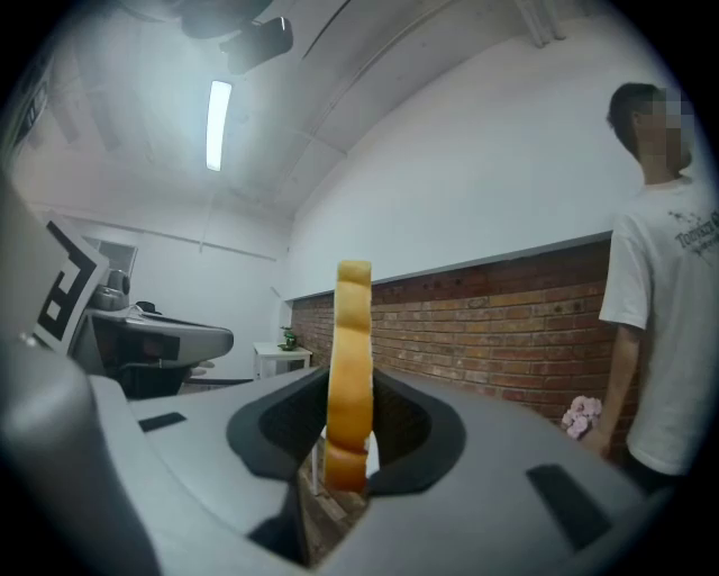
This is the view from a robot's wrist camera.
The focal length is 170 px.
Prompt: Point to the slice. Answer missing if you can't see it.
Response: (351,360)

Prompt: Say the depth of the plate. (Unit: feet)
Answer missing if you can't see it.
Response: missing

